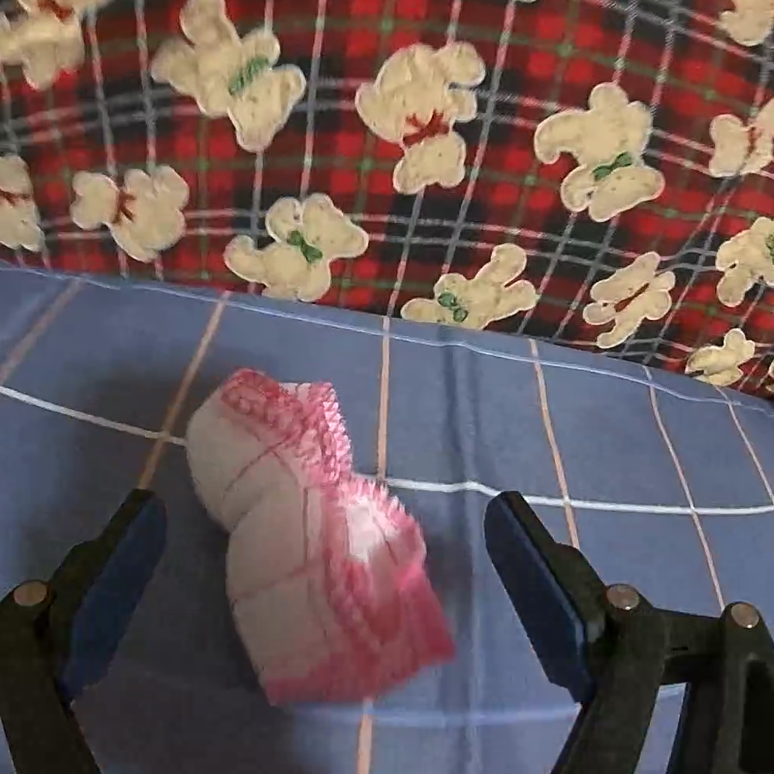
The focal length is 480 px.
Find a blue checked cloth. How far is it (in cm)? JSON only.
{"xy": [10, 402], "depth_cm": 18.4}
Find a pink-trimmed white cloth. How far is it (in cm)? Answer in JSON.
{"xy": [338, 615], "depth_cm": 10.4}
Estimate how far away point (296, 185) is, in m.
0.230
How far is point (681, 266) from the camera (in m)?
0.223
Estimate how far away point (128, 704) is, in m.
0.109
